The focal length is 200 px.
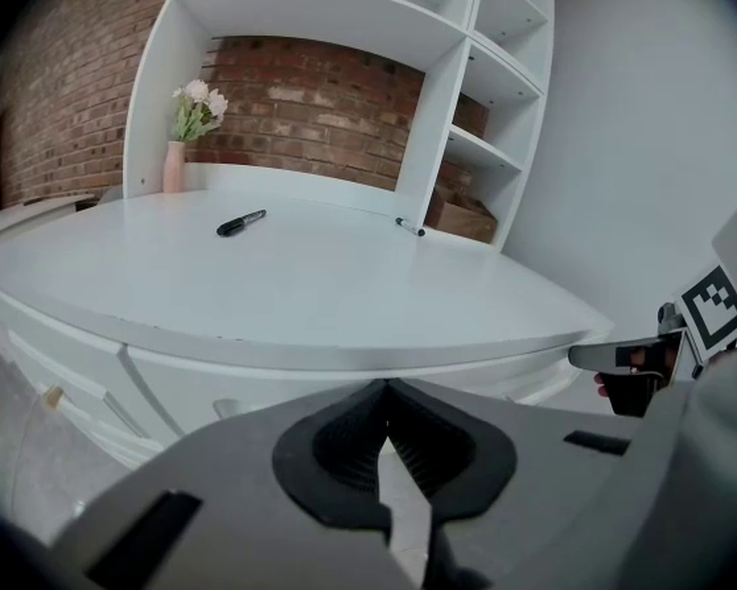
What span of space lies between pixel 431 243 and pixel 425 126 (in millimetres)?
346

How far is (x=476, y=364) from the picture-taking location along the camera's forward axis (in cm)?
12.0

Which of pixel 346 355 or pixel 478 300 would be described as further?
pixel 478 300

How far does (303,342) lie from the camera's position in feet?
0.327

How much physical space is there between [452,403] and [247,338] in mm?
101

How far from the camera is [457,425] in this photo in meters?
0.058

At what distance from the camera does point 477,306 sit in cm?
14.7

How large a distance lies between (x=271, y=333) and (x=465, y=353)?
4.51 inches

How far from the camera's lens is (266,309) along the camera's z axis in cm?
11.1

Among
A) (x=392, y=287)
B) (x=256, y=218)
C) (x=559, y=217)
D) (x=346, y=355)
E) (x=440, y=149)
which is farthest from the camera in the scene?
(x=559, y=217)

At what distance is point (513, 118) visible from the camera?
15.12 inches

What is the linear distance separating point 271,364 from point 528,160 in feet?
2.261

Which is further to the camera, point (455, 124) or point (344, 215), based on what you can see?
point (455, 124)

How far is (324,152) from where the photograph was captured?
0.557 metres

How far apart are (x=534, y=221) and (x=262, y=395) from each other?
100.5 cm

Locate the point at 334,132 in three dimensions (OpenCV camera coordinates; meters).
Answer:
(-0.117, -0.522, 0.527)

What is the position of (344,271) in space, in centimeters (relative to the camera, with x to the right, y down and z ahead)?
(-1.9, -1.9, 15.5)

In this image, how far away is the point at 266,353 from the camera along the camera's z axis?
0.096m

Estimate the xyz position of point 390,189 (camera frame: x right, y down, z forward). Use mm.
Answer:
(75, -381, 658)

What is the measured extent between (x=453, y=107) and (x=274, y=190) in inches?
20.67

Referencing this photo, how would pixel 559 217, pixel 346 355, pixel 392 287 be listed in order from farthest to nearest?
pixel 559 217
pixel 392 287
pixel 346 355

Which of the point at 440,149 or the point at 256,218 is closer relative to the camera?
the point at 256,218

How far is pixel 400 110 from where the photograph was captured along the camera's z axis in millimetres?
510
